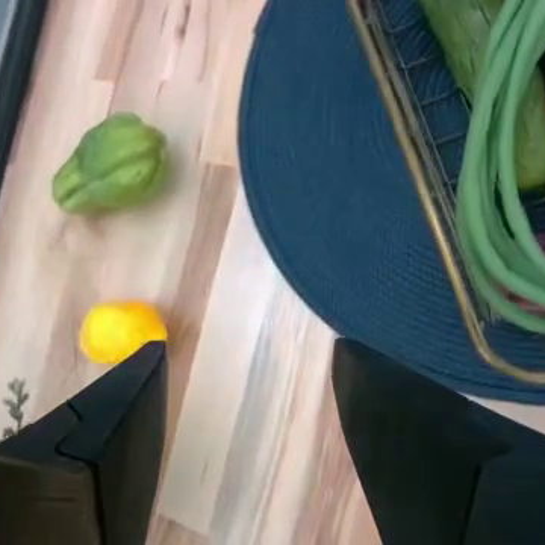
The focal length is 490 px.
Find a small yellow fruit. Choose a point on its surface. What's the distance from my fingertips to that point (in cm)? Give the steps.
Where the fingertips would meet: at (249, 363), depth ≈ 11.0 cm
Small yellow fruit: at (120, 324), depth ≈ 35.1 cm
Forward = object depth − fingertip depth = 35.1 − 11.0 = 24.1 cm
Right of the fingertips ≈ -7.0 cm
Down from the fingertips ≈ 1.5 cm
Total distance = √(forward² + right² + down²) = √(24.1² + (-7.0)² + 1.5²) = 25.1 cm
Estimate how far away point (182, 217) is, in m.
0.39
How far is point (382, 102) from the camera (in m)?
0.34
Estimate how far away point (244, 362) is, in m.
0.36
